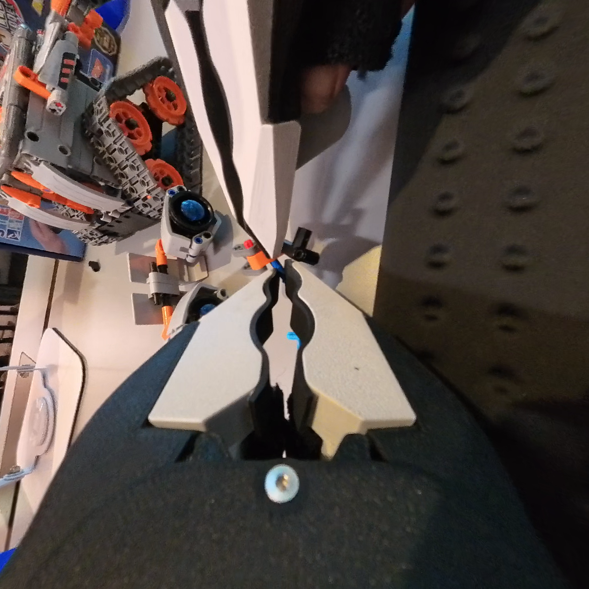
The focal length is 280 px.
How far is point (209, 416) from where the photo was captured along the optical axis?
0.06m

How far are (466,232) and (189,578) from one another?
0.13m

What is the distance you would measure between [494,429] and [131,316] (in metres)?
0.30

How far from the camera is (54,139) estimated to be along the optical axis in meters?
0.18

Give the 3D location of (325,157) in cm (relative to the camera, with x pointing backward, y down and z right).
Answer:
(-17.1, -8.5, 1.9)

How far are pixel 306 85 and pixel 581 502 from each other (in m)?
0.15

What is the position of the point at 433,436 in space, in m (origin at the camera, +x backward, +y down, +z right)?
(-0.062, 0.031, 0.030)

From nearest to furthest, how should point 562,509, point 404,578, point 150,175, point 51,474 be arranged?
point 404,578 < point 562,509 < point 150,175 < point 51,474

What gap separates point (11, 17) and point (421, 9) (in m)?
0.42

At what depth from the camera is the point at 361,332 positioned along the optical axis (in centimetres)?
8.9

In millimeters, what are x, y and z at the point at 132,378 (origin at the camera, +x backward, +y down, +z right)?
(-72, 22, -44)

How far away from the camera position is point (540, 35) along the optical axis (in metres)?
0.10

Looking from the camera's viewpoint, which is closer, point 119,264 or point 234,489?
point 234,489

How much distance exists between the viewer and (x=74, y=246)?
0.35m

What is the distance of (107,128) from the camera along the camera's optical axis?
0.18 metres

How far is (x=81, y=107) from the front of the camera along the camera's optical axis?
7.79 inches

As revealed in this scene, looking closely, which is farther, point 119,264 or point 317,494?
point 119,264

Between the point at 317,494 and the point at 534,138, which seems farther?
the point at 534,138

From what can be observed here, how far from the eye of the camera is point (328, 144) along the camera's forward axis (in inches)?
4.77

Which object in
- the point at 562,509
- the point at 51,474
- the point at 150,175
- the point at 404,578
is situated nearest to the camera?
the point at 404,578

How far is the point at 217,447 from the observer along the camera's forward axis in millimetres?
57

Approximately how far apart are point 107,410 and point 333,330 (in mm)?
65

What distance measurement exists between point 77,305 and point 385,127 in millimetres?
412
